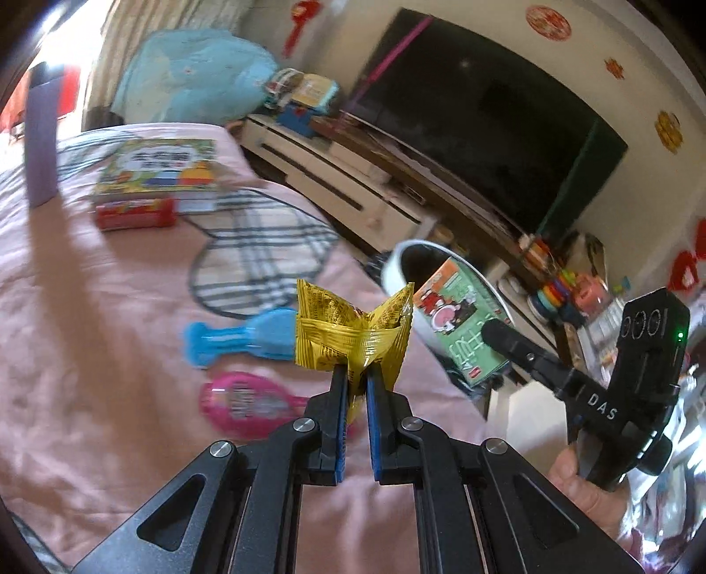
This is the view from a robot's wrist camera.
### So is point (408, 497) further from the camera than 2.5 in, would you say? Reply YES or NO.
YES.

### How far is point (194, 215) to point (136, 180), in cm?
9.3 cm.

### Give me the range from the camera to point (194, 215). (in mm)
266 mm.

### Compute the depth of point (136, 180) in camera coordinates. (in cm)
21.9 cm.

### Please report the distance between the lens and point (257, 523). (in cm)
4.2 cm.

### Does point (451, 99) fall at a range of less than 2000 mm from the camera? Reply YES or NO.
YES.

